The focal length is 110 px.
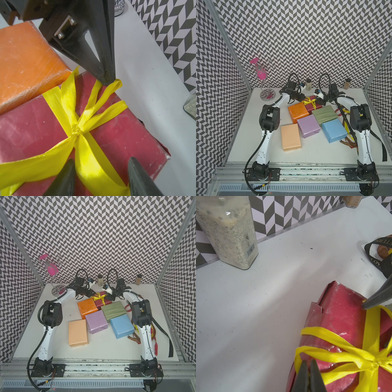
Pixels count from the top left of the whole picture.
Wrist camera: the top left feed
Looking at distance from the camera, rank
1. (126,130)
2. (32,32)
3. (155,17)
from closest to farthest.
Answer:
(126,130), (32,32), (155,17)

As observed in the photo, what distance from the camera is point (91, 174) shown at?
75 mm

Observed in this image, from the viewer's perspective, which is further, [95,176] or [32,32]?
[32,32]

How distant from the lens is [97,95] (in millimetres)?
130

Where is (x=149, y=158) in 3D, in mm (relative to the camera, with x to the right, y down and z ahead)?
(48, 53, 107)

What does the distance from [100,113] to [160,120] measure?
0.17 m

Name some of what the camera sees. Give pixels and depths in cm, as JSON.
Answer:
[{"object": "dark red gift box", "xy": [116, 136], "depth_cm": 11.3}, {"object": "yellow ribbon bow", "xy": [77, 131], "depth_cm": 10.4}]

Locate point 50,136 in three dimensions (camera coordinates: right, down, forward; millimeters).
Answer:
(-45, 34, 102)

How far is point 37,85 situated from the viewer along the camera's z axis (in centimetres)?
12.5

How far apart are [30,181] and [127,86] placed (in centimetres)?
23.2

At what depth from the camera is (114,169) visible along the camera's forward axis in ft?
0.31

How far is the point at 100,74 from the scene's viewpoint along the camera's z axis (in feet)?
0.43

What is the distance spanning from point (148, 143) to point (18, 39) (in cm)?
21.0

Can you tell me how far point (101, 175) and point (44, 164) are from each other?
0.144 ft

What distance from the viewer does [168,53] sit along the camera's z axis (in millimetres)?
325

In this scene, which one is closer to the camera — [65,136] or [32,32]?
[65,136]

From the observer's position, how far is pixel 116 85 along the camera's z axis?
0.14 meters

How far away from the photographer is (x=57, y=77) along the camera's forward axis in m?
0.14
